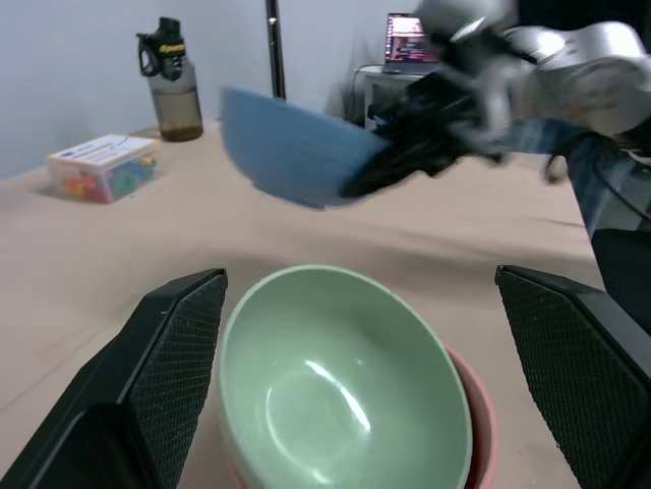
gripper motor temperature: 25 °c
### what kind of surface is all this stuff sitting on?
a light beige tabletop

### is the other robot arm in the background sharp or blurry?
it looks blurry, especially around the joints and gripper.

### How far off is the green bowl @ (335, 387) from whoever took this picture?
22.9 centimetres, roughly.

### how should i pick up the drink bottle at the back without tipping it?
grip it firmly around the middle of its body and lift it straight up, keeping it upright.

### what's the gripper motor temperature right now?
25 °c

